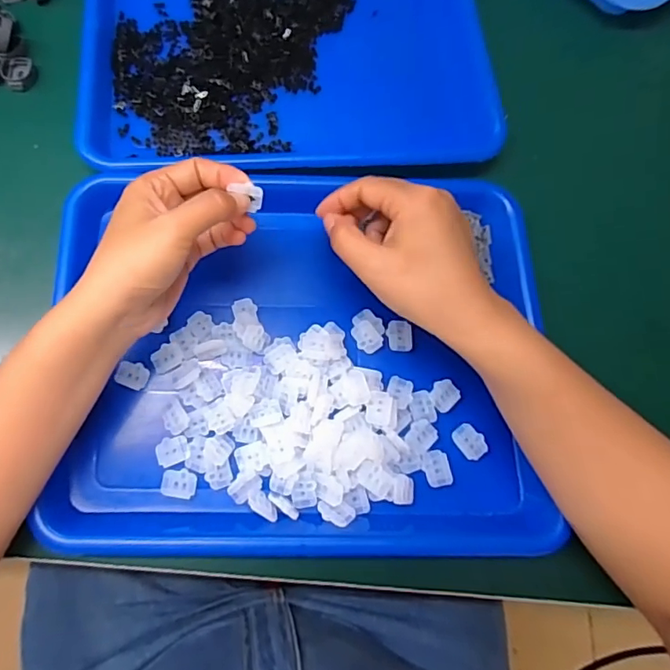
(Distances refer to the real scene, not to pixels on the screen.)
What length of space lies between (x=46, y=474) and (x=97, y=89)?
0.919 feet

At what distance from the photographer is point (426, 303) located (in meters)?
0.298

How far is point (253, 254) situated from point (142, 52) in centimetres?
19.9

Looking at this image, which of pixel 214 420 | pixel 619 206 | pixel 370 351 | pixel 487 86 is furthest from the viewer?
pixel 619 206

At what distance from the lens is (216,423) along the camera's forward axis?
0.328 metres

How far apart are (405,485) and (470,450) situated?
5.1 centimetres

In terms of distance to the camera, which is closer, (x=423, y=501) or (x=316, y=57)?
(x=423, y=501)

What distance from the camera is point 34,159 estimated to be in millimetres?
351

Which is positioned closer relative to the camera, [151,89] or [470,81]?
[151,89]

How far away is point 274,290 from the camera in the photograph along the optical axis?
37.0 cm

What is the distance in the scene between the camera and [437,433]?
0.362m

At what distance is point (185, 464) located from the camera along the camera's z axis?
1.065 feet

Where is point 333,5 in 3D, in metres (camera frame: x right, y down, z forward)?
(-0.003, -0.289, 0.414)

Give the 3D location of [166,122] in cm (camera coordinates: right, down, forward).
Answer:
(-13.6, -17.0, 36.7)

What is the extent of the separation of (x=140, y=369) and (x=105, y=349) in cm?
7.2

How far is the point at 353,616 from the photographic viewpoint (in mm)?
464

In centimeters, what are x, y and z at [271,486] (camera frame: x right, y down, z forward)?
(-4.5, 9.4, 33.3)

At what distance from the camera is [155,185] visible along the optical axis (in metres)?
0.269

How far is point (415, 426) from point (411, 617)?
0.695 ft

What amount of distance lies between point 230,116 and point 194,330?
6.96 inches

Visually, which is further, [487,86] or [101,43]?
[487,86]

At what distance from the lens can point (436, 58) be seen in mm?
416

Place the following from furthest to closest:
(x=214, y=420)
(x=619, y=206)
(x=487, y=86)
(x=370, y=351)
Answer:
1. (x=619, y=206)
2. (x=487, y=86)
3. (x=370, y=351)
4. (x=214, y=420)
